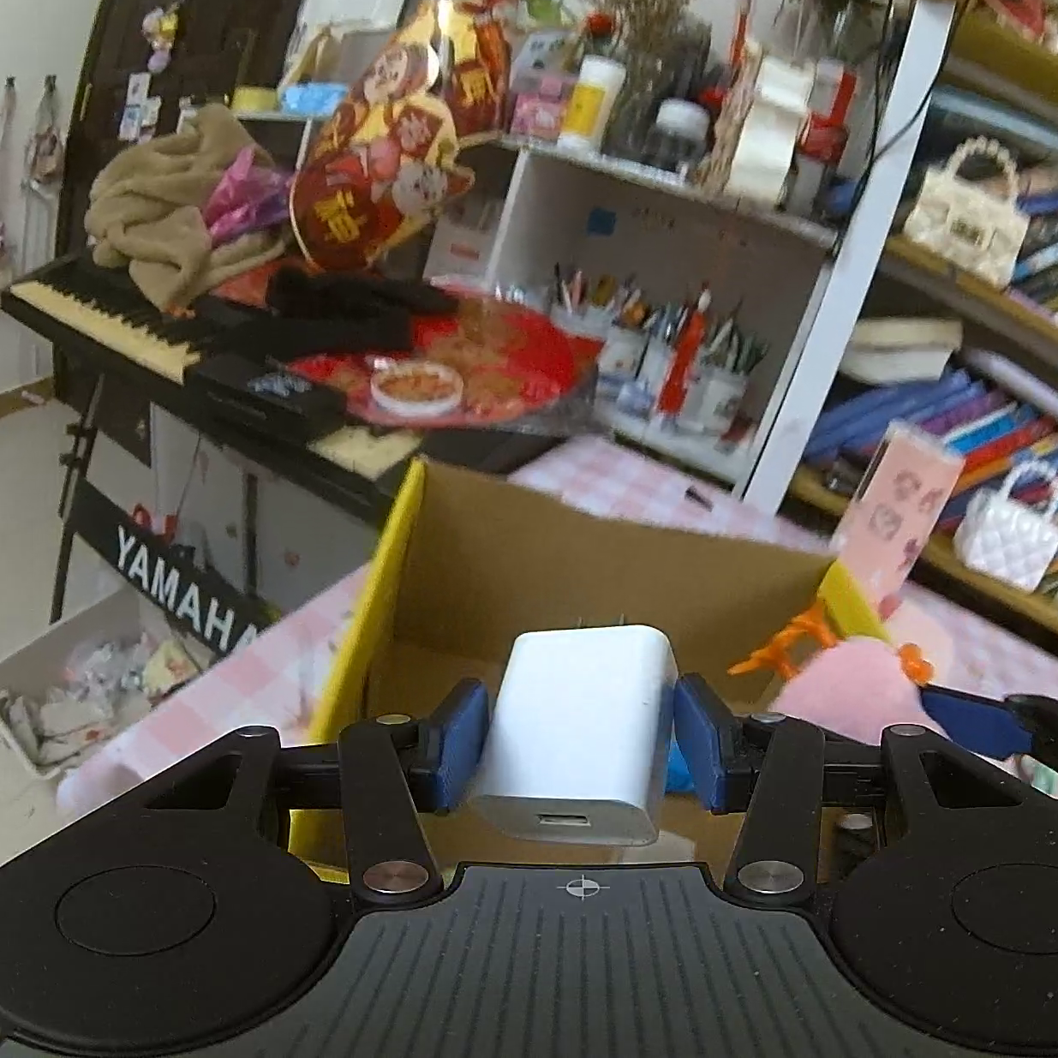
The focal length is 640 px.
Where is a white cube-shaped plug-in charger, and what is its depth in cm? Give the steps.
Location: (583, 725)
Edge pixels: (491, 722), (668, 742)
Size in pixels = √((668 - 491)² + (742 - 722)²) = 178 px
Real size ≈ 3.9 cm
Distance = focal length × real size / size in pixels = 640 × 3.9 / 178 = 14.0 cm
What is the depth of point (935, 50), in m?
0.421
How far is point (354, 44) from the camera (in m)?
0.873
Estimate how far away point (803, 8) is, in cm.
62.0
